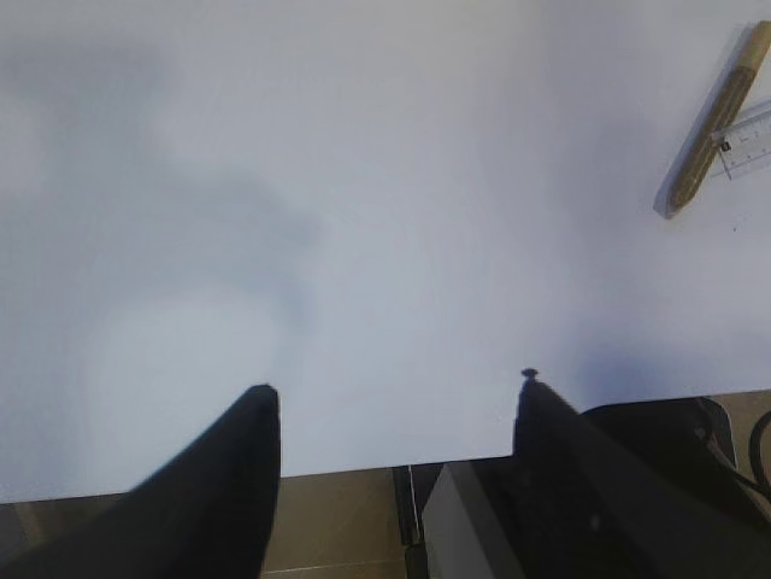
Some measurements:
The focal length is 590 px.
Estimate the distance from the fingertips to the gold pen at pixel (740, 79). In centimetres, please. roughly 34.1 centimetres
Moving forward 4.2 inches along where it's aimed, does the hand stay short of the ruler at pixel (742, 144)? yes
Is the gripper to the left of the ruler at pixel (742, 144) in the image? yes
